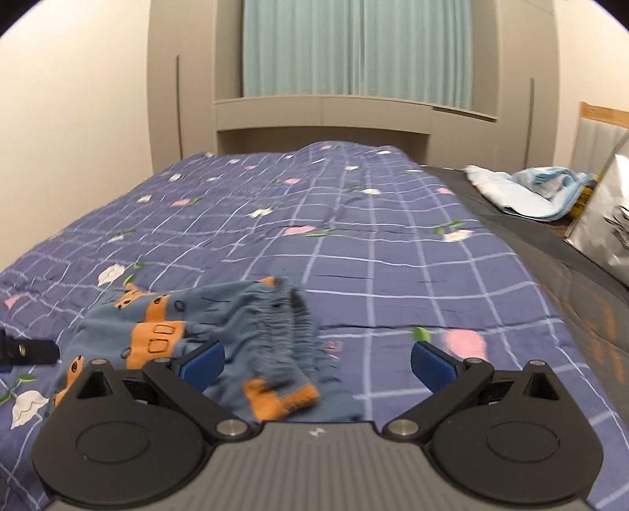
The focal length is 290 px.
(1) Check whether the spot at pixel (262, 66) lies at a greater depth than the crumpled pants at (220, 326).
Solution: Yes
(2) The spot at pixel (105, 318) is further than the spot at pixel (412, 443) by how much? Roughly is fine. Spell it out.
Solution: One hundred forty millimetres
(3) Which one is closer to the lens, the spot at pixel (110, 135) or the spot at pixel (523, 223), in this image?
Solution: The spot at pixel (523, 223)
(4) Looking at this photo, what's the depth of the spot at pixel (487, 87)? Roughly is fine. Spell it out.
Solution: One thousand four hundred eighty-eight millimetres
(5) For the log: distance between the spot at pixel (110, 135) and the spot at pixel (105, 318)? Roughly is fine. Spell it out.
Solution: One thousand eight hundred four millimetres
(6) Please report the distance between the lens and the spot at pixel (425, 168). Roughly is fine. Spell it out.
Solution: One thousand ninety-seven millimetres
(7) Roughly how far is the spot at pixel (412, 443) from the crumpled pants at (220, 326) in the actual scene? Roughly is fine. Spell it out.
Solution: One hundred seventy-seven millimetres
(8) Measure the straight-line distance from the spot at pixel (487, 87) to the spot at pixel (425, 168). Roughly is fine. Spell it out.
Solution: One thousand two hundred nineteen millimetres
